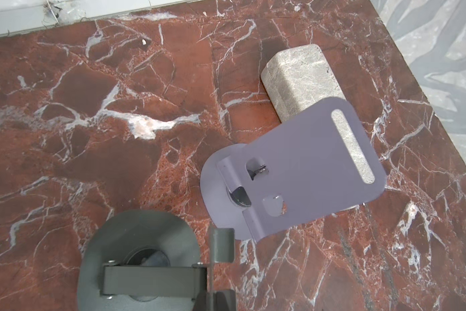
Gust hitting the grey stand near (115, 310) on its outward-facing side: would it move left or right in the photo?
right

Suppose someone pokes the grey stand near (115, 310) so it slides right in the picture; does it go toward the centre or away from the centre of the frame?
toward the centre

